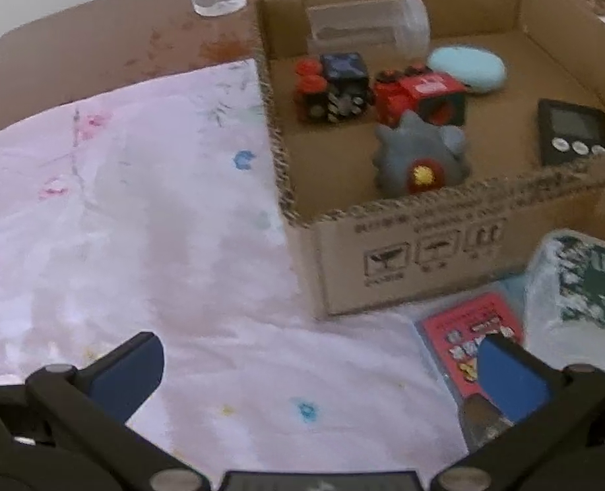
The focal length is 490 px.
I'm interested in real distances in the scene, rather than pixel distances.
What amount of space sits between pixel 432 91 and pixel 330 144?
0.236 feet

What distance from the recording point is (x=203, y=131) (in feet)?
1.15

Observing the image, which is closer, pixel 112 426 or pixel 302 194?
pixel 112 426

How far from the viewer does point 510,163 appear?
282 mm

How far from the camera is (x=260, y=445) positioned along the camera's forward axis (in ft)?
0.69

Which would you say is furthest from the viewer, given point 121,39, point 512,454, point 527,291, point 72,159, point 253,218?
point 121,39

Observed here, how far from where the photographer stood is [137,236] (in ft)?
0.95

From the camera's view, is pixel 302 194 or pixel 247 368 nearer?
pixel 247 368

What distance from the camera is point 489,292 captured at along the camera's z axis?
237mm

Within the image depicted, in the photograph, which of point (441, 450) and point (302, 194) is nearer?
point (441, 450)

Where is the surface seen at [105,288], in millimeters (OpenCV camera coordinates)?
(-113, 26, 266)

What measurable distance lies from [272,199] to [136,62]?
9.85 inches

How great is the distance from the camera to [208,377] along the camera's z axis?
231mm

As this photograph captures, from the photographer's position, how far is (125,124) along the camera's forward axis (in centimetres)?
36.5

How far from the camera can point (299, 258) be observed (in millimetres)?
204

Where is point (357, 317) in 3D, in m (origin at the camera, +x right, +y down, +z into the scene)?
(0.028, 0.037, 0.246)

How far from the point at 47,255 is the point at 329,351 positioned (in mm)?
189

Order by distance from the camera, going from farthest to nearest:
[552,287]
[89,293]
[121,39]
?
[121,39] → [89,293] → [552,287]

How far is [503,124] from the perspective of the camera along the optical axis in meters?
0.31

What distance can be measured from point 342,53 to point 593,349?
0.914ft

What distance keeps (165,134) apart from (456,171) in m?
0.23

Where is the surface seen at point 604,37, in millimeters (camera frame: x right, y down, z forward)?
(219, -149, 285)

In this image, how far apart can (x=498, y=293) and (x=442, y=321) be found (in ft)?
0.11
